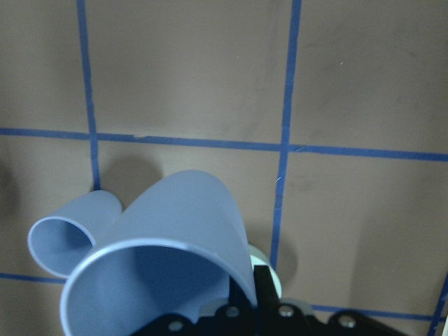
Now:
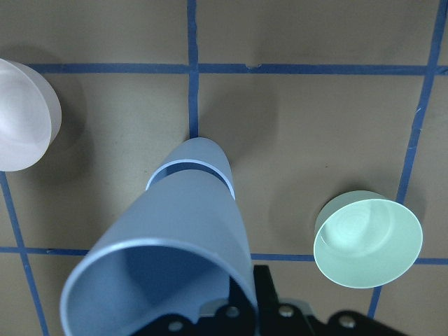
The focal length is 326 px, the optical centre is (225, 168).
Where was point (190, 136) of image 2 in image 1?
[94, 188]
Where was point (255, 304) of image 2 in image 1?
on the gripper
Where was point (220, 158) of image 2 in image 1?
[99, 214]
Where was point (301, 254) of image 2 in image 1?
hidden
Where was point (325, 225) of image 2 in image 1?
hidden
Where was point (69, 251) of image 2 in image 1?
[3, 275]
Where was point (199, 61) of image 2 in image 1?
[97, 131]
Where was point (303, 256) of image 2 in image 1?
hidden
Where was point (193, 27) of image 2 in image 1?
[91, 105]
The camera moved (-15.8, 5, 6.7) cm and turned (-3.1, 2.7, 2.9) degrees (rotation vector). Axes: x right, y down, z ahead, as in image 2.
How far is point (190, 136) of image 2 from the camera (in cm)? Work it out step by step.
Match in image 1: (94, 188)
Lens distortion: small
Without the rotation = (94, 188) rotated by (3.1, -2.7, -2.9) degrees = (77, 178)
Shift in x = 77 - 190 = -113 px
Pixels from centre = 77 - 225 = -148 px
Depth = (focal length * move right - pixels from centre * move ahead) / shift = (326 * (-15.8) - (-148) * 6.7) / (-113) = (-5150.8 - (-991.6)) / (-113) = -4159.2 / (-113) = 36.8 cm
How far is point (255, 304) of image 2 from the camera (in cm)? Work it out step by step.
Match in image 1: it moves with the camera, so can't triangulate
Depth by eye ~ 12.0 cm
